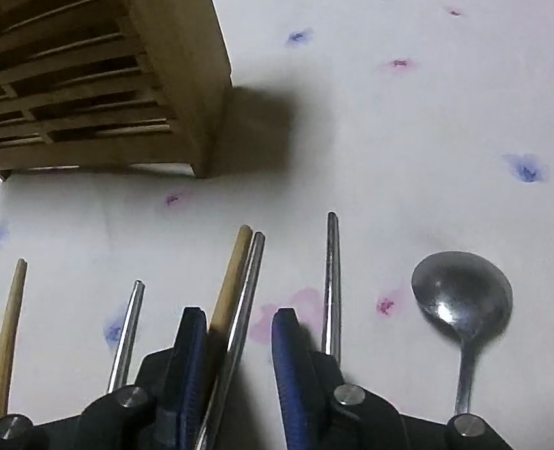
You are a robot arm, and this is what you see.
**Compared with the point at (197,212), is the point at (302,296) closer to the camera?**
Yes

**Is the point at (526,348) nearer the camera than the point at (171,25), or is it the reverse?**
point at (526,348)

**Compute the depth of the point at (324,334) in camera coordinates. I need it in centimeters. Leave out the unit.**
12.5

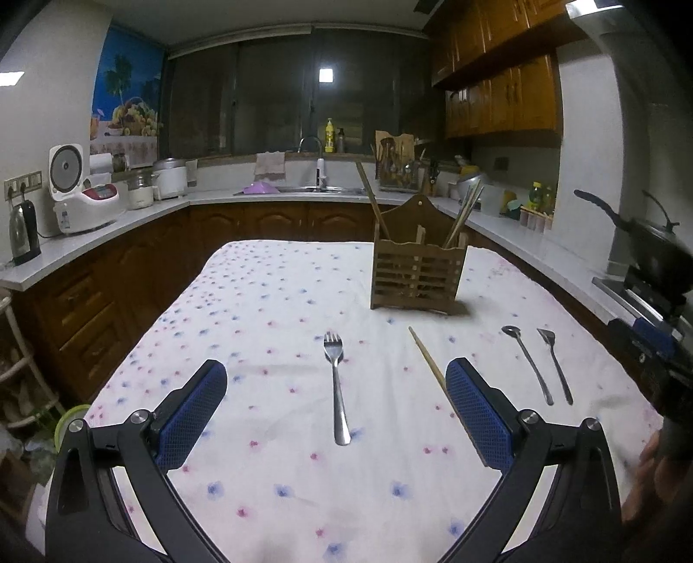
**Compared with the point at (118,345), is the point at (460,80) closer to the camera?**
No

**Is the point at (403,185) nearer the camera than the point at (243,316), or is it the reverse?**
point at (243,316)

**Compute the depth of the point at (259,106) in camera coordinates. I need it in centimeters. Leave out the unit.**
174.2

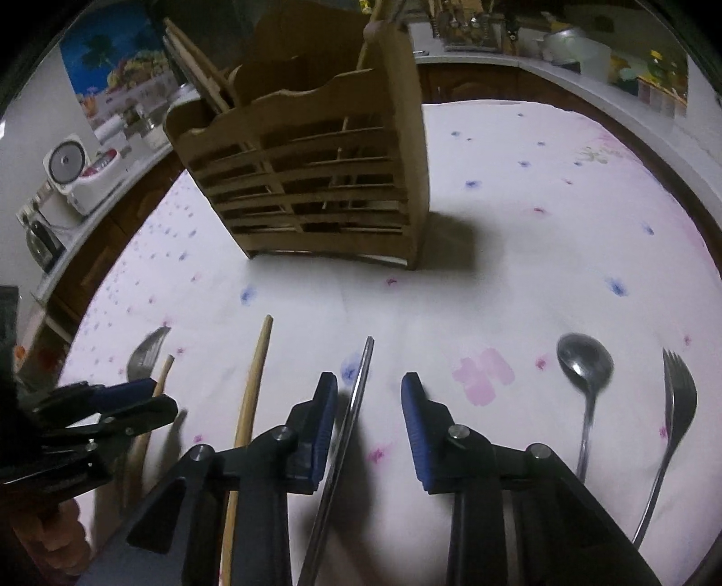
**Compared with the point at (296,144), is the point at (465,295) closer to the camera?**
No

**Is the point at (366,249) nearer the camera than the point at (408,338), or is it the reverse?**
point at (408,338)

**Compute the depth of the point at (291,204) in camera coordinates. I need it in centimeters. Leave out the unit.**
15.3

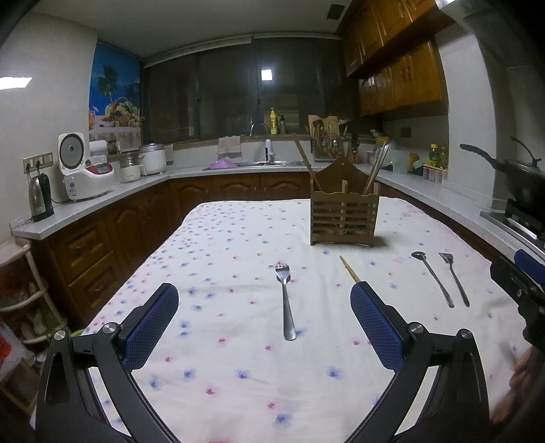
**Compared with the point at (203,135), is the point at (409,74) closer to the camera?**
Yes

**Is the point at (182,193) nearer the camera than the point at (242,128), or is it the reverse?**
point at (182,193)

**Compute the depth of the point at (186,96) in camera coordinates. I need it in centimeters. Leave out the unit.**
190.4

